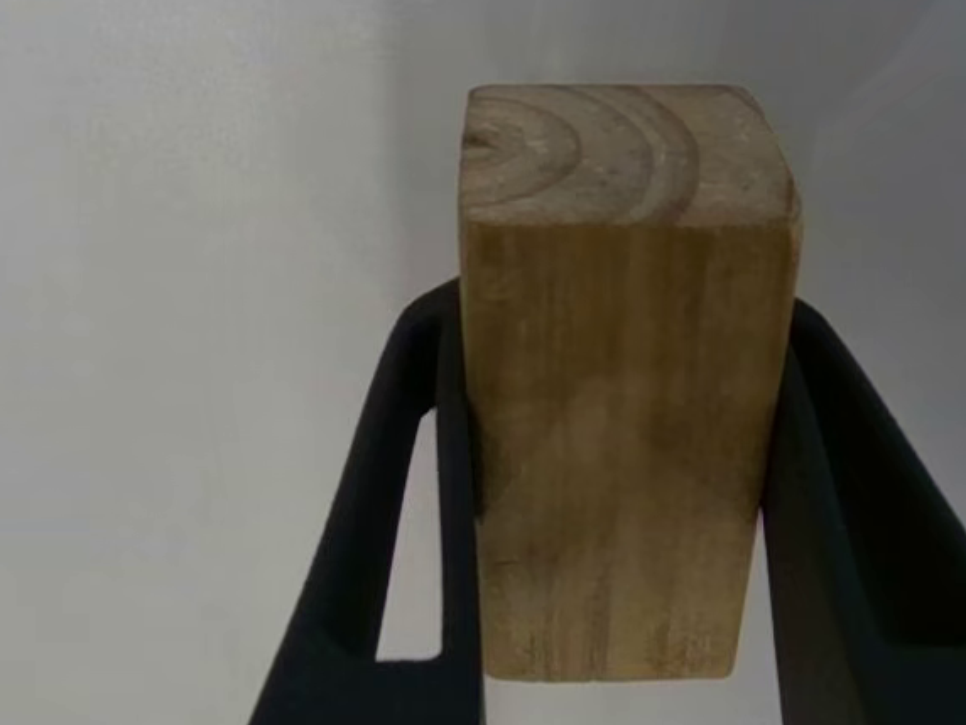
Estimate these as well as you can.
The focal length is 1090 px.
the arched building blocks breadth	2.9 cm
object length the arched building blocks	6.5 cm
